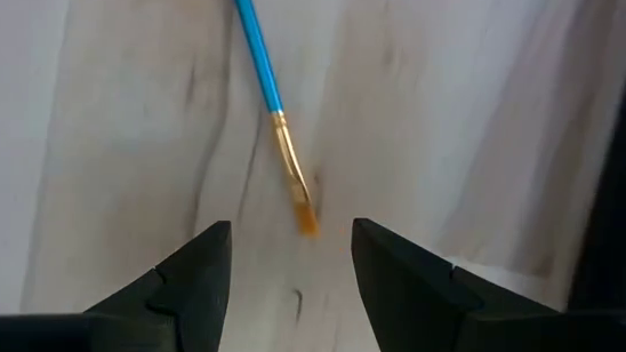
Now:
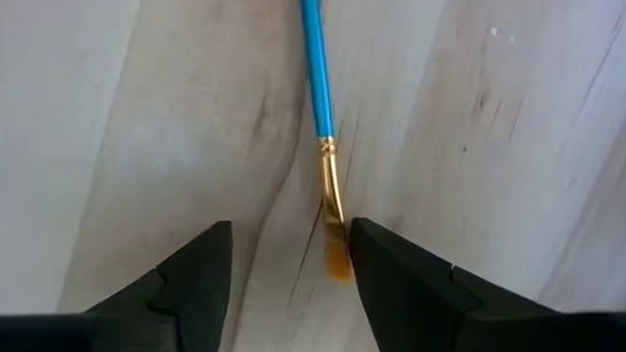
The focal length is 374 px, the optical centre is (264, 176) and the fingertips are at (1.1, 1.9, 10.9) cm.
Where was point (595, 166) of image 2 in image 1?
[486, 107]
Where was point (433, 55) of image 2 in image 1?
[341, 20]
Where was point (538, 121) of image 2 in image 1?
[436, 72]
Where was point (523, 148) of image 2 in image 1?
[425, 96]
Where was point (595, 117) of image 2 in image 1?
[483, 65]
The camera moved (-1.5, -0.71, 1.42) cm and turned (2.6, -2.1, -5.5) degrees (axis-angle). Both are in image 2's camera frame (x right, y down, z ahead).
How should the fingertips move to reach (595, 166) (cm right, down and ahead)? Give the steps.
Match in image 1: (486, 107)
Lens distortion: small
Corrected for the turn = (486, 107) rotated by (-2.6, 2.1, 5.5) degrees = (508, 146)
Disparity in x = 508 - 595 = -87 px
Pixels from centre = 508 - 264 = 244 px
Depth = (focal length * move right - pixels from centre * move ahead) / disparity = (374 * (-1.5) - 244 * 1.42) / (-87) = (-561 - 346.48) / (-87) = -907.48 / (-87) = 10.4 cm
Right of the camera = (x - centre x) * depth / focal length = (595 - 264) * 10.4 / 374 = 9.2 cm
Down from the camera = (y - centre y) * depth / focal length = (166 - 176) * 10.4 / 374 = -0.3 cm
From the fingertips = (right, down, depth) - fingertips = (9.2, -0.3, 10.4) - (1.1, 1.9, 10.9) = (8.1, -2.2, -0.5) cm
Would closing now pinch that exact spot? no
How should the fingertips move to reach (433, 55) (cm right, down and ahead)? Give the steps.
Match in image 1: (341, 20)
Lens distortion: small
Corrected for the turn = (341, 20) rotated by (-2.6, 2.1, 5.5) degrees = (368, 47)
Disparity in x = 368 - 433 = -65 px
Pixels from centre = 368 - 264 = 104 px
Depth = (focal length * move right - pixels from centre * move ahead) / disparity = (374 * (-1.5) - 104 * 1.42) / (-65) = (-561 - 147.68) / (-65) = -708.68 / (-65) = 10.9 cm
Right of the camera = (x - centre x) * depth / focal length = (433 - 264) * 10.9 / 374 = 4.9 cm
Down from the camera = (y - centre y) * depth / focal length = (55 - 176) * 10.9 / 374 = -3.5 cm
From the fingertips = (right, down, depth) - fingertips = (4.9, -3.5, 10.9) - (1.1, 1.9, 10.9) = (3.8, -5.4, 0.0) cm
Would closing now pinch that exact spot? no
